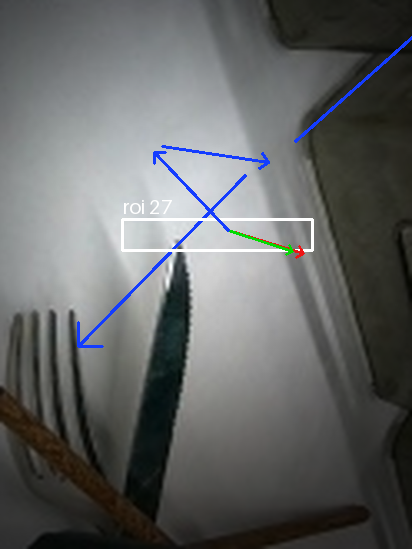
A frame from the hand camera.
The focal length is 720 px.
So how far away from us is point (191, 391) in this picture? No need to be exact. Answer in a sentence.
Point (191, 391) has a depth from the camera of 24 centimeters.
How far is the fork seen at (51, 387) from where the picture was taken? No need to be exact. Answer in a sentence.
Relative to the camera, the fork seen at (51, 387) sits at a depth of 19 centimeters.
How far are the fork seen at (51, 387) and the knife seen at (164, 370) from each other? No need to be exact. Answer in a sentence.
Taking depth into account, the fork seen at (51, 387) and the knife seen at (164, 370) are 3 centimeters apart.
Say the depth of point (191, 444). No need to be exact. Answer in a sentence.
The picture puts point (191, 444) at a depth of 24 centimeters.
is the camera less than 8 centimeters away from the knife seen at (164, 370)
nope
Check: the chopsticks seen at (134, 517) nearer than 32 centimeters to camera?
yep
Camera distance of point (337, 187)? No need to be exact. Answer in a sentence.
From the lens, point (337, 187) is about 25 centimeters away.
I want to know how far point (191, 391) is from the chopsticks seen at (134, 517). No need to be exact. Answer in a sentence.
The chopsticks seen at (134, 517) lie at a distance from point (191, 391) of about 5 centimeters.
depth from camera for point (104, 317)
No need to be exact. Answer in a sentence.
The distance between the lens and point (104, 317) is 20 centimeters.
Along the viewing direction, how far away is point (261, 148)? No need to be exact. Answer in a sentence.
Point (261, 148) appears at a camera distance of 23 centimeters.
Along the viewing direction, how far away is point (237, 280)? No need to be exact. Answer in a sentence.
From the lens, point (237, 280) is about 24 centimeters away.
